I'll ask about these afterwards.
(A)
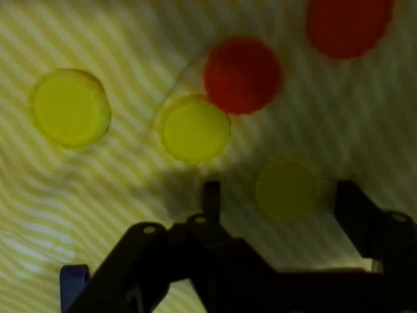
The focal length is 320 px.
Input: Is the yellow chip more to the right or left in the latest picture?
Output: left
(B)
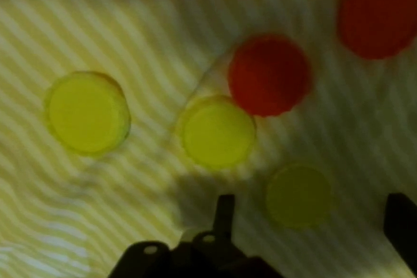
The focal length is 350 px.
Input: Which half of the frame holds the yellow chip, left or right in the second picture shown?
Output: right
